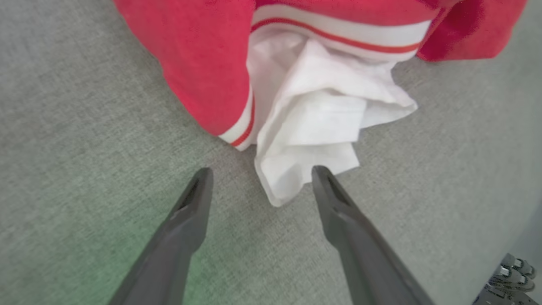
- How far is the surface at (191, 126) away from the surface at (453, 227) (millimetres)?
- 161 mm.
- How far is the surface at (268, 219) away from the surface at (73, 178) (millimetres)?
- 85 mm.
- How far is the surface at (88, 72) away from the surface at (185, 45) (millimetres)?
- 59 mm.
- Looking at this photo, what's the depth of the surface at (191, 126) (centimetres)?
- 11.2 cm.
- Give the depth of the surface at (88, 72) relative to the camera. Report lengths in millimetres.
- 103 mm.
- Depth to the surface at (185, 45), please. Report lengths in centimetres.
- 7.6 cm.
